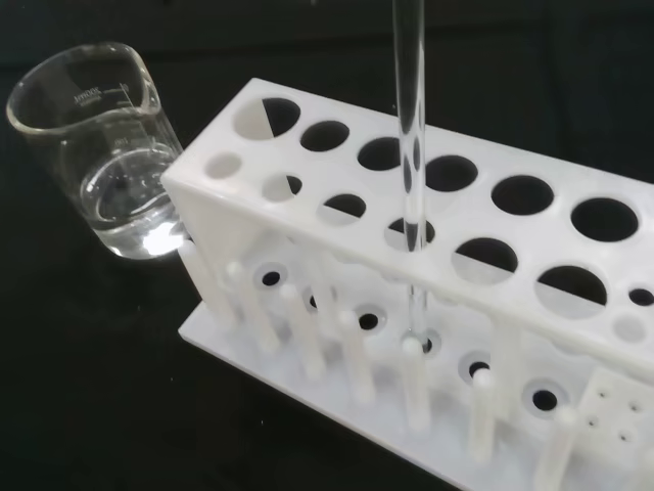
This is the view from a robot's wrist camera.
Point <164, 158> lies at roughly 0.324m from the camera.
Of point <168, 241> and point <523, 37>, the lower depth value goes to point <168, 241>.
Measured from the camera, point <257, 375> is 0.295m away.
Looking through the camera, point <83, 229> is about 0.378m away.
From where the picture was taken, point <32, 38> is about 0.526m away.
The z-distance from the camera to point <430, 279> is 0.209m.
Taking depth into account, point <83, 229> and point <168, 241> are 0.065m apart.
The real-world distance between point <164, 158> and point <32, 38> is approximately 0.290m.
